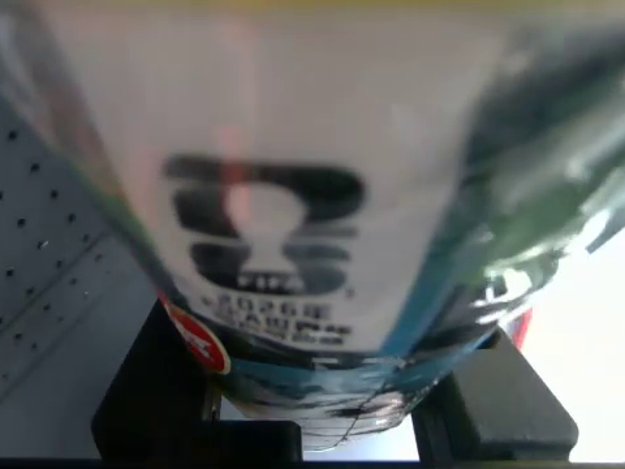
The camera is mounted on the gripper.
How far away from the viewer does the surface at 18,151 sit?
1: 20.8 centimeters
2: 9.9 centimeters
1
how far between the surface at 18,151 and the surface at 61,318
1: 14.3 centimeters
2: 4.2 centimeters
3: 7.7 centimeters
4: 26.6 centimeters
1
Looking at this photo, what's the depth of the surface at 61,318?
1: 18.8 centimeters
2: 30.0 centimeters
2
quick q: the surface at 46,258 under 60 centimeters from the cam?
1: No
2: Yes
2
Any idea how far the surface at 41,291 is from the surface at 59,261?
2.3 centimeters
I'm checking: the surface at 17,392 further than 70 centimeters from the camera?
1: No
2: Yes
1
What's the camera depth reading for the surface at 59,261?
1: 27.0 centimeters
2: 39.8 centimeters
1
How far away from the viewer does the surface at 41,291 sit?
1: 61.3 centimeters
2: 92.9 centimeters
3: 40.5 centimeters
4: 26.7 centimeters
4
